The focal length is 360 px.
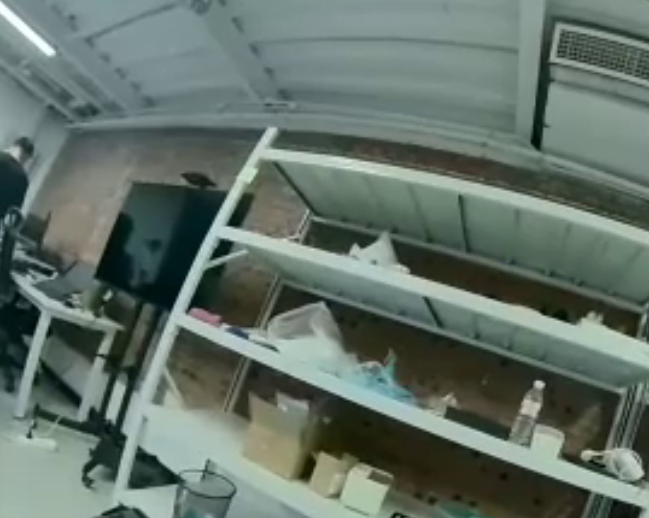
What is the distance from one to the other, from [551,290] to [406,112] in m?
1.575

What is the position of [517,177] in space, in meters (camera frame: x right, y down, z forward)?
(1.019, -0.492, 1.829)

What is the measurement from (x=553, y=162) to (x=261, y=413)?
1793mm

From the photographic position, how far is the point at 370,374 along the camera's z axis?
1.148m

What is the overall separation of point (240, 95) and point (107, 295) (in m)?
1.790

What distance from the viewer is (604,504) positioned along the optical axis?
969 millimetres

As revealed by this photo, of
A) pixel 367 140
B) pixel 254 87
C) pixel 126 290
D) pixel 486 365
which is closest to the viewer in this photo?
pixel 486 365

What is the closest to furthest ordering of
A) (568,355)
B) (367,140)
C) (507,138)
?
(568,355) < (507,138) < (367,140)

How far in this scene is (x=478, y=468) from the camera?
132.0 centimetres

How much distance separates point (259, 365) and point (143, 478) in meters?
0.864

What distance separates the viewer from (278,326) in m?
1.375

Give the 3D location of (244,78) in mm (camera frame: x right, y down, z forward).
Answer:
(-582, -1256, 2589)

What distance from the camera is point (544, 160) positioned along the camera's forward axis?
1.675 metres

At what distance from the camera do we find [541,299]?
4.895 ft

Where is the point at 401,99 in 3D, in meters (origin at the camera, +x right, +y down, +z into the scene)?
(0.463, -1.067, 2.372)

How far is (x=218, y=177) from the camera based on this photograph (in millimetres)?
2705

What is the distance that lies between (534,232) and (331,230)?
113.1 cm

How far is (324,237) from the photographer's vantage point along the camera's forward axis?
211.0 cm

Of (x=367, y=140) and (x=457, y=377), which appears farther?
(x=367, y=140)

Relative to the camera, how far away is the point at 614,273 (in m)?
1.187

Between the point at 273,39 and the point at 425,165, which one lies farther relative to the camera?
the point at 273,39

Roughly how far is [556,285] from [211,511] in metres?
1.752
